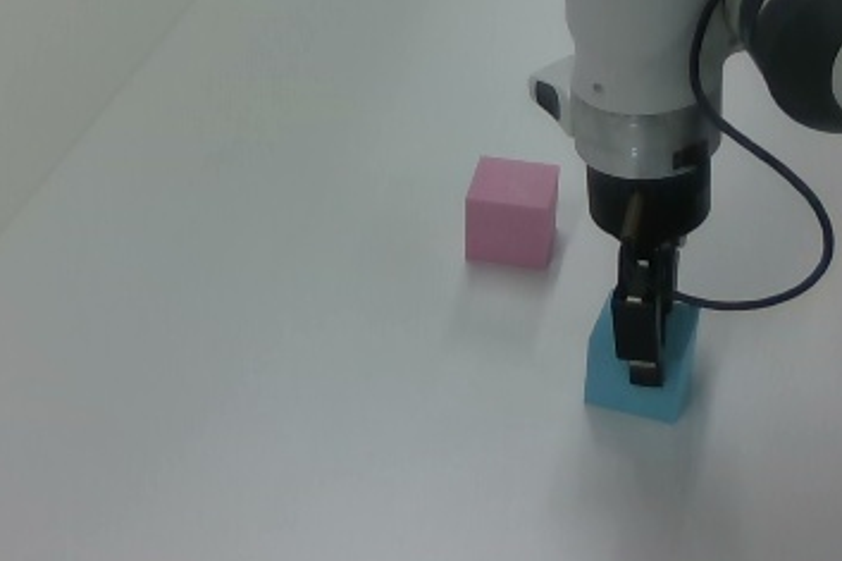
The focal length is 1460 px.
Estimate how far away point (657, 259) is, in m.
0.906
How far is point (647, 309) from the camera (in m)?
0.891
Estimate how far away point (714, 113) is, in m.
0.851
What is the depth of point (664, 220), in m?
0.887
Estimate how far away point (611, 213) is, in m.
0.899
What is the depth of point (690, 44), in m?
0.810
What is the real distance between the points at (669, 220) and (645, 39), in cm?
13.6
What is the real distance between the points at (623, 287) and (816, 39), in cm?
25.2
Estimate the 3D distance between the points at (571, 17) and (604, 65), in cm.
3.3
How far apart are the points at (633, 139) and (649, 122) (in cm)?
1.5
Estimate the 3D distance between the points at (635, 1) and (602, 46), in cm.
3.7
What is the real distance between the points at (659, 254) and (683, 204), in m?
0.041
